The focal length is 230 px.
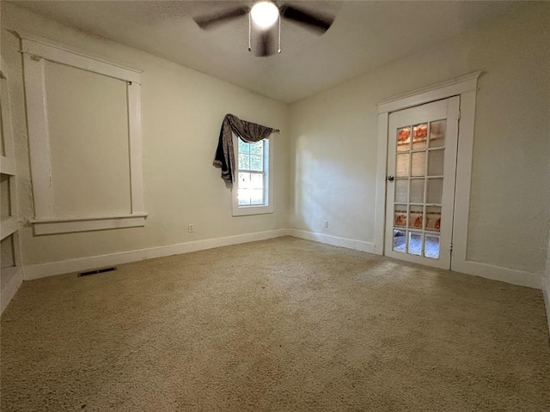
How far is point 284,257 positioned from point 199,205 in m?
1.43

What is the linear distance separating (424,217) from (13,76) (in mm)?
4342

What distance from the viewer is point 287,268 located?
2.51m

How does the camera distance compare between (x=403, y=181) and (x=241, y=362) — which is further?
(x=403, y=181)

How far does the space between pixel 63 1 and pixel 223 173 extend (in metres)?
2.21

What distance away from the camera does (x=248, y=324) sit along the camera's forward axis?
1.44 metres

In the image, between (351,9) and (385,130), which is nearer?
(351,9)

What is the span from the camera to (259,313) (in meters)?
1.57

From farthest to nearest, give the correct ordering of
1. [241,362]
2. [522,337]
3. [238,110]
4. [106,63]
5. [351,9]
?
[238,110] → [106,63] → [351,9] → [522,337] → [241,362]

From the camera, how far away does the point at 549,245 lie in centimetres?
188

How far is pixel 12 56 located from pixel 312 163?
359cm

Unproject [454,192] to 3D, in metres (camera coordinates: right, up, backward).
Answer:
(1.91, 0.14, -2.40)

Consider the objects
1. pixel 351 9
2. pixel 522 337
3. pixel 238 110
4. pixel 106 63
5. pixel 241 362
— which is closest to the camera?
pixel 241 362

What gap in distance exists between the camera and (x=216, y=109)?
10.9 feet

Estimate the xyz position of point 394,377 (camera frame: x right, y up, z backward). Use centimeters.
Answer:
(55, -79, -103)

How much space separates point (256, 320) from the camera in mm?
1481

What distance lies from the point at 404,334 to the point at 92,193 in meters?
3.09

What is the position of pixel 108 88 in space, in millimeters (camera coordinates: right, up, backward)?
(-1826, 1288, -2475)

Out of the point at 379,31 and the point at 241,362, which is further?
the point at 379,31

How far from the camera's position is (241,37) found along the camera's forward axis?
2.37m

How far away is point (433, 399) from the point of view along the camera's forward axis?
920 mm

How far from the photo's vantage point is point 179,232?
3.06 metres

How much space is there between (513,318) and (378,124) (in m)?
2.38
